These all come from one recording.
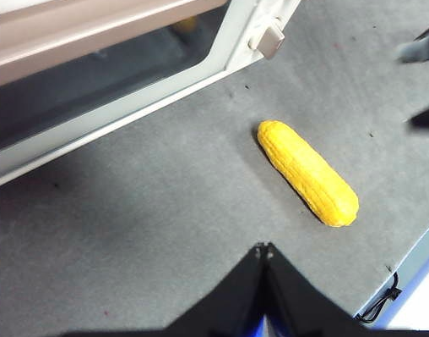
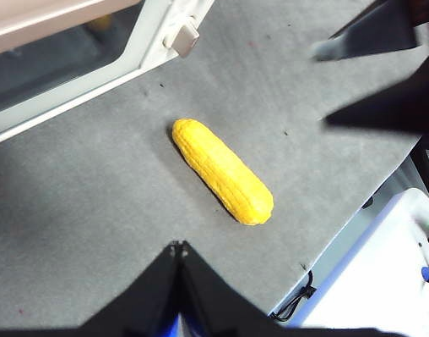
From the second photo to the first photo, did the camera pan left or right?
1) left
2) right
1
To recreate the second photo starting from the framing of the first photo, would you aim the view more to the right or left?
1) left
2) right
2
